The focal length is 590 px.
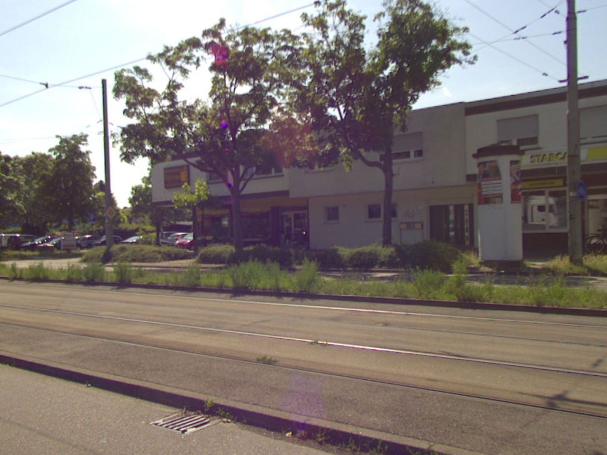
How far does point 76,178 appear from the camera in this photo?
154 feet

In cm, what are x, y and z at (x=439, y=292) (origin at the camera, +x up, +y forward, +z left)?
(-121, 1158, -254)

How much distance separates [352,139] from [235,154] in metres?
6.22

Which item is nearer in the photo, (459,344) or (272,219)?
(459,344)

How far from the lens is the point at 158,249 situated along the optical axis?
3733 centimetres

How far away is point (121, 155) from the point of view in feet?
85.9

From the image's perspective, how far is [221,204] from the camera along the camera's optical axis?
116ft

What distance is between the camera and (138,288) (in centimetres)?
1572

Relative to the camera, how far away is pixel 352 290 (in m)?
12.5

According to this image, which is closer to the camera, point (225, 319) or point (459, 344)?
point (459, 344)

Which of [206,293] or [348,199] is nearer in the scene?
[206,293]

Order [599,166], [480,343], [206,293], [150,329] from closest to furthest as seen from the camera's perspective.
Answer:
[480,343] < [150,329] < [206,293] < [599,166]

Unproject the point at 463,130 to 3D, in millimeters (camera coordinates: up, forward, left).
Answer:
(4364, 28568, -7315)

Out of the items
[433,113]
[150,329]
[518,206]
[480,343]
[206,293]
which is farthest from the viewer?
[433,113]

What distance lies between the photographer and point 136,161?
26620 millimetres

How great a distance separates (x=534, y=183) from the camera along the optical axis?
28853mm

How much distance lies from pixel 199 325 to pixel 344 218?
2525 centimetres

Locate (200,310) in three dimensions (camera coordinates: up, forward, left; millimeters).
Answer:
(-1605, 11534, 2076)

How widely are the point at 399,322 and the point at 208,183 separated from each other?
97.9 ft

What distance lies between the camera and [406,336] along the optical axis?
324 inches

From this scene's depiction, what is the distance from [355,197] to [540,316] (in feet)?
80.3

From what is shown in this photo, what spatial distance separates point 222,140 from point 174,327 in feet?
67.3

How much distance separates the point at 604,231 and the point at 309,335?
20.3 m
